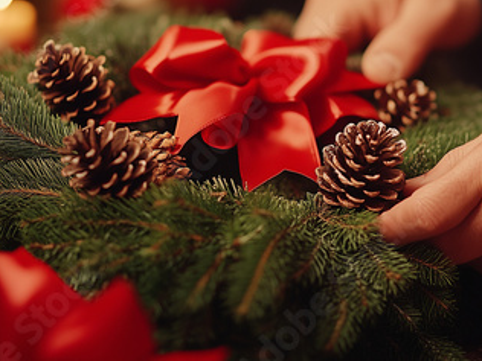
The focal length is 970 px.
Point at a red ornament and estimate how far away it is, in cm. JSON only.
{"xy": [249, 96], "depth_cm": 51.8}
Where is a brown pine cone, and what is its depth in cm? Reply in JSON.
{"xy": [119, 160], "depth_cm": 45.4}
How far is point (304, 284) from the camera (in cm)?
44.1
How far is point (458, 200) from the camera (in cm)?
45.7
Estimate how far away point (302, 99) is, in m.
0.529
